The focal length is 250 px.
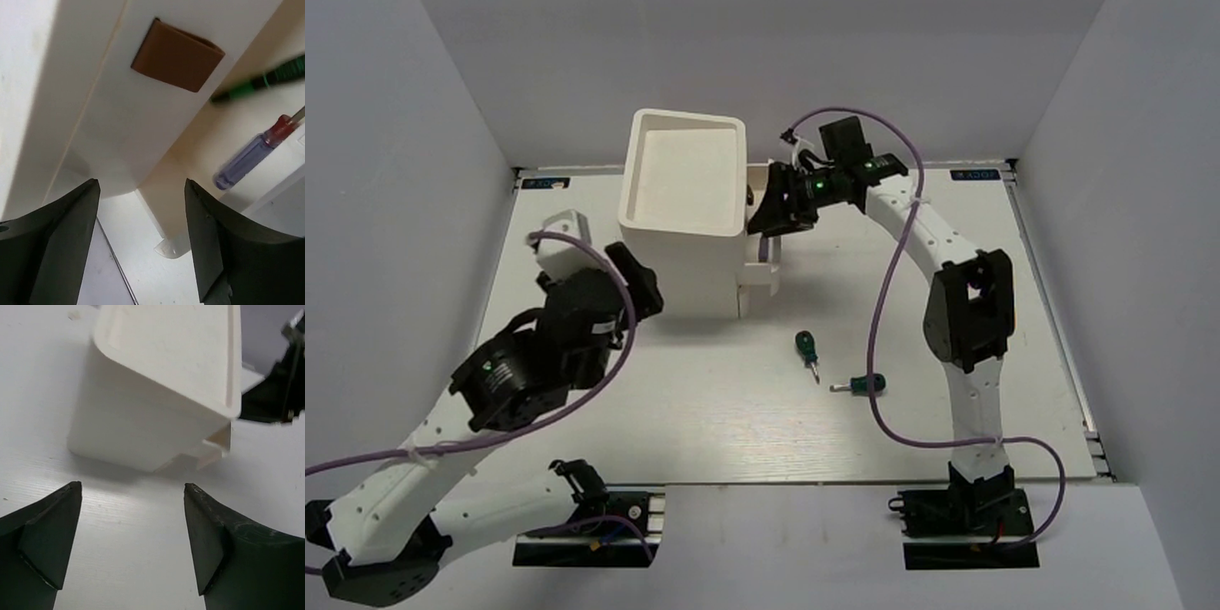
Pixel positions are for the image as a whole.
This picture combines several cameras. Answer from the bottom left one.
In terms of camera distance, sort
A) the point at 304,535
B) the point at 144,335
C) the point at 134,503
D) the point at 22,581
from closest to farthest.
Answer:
1. the point at 22,581
2. the point at 144,335
3. the point at 134,503
4. the point at 304,535

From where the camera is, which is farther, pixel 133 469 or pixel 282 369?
pixel 133 469

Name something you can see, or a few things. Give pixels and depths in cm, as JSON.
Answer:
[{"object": "cabinet", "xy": [158, 387], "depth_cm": 26.5}]

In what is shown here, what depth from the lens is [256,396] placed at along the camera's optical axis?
0.358 metres

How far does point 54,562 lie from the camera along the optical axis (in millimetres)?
105

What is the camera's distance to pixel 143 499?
0.495 meters

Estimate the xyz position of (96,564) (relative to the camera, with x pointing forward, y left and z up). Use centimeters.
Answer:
(42.3, 9.7, -18.4)

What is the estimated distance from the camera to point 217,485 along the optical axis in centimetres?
57.4

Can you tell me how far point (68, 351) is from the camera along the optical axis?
0.534 m

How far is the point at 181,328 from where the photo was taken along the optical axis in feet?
1.095

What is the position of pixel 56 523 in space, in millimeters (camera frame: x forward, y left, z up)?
(107, 42, -29)

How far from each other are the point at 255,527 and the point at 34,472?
424 millimetres

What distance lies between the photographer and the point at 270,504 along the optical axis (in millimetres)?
617

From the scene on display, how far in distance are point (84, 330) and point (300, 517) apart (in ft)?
2.287

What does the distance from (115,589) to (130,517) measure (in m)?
0.126

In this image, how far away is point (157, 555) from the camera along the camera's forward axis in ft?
1.544

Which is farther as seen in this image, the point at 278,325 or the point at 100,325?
the point at 278,325

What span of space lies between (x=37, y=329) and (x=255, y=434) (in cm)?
58.2
